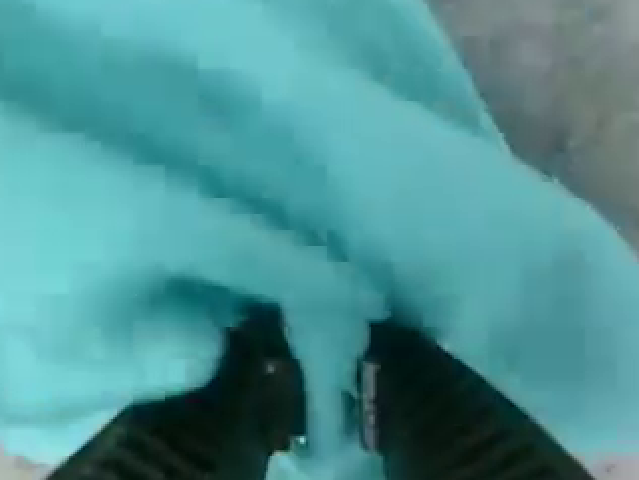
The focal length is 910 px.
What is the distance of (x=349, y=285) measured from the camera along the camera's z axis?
0.412 ft

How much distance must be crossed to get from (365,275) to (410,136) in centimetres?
2.3

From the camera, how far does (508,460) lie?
0.101 m

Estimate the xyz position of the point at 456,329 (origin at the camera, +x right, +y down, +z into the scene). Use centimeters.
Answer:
(1.9, 1.3, 12.9)

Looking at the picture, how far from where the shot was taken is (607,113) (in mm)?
113

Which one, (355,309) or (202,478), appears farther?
(355,309)

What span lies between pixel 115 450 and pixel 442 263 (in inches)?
1.85

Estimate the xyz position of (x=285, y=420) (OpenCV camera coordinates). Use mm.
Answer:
(-5, 24, 124)

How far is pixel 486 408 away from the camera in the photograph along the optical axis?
110 mm

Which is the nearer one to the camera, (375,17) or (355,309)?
(375,17)

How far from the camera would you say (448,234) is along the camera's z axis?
0.118 meters

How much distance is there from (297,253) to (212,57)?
1.13 inches

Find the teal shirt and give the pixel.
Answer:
(51, 89)

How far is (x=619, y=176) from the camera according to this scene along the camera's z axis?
11.8 cm

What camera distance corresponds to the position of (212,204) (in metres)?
0.120

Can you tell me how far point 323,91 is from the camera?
0.358ft

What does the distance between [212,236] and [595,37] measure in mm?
54
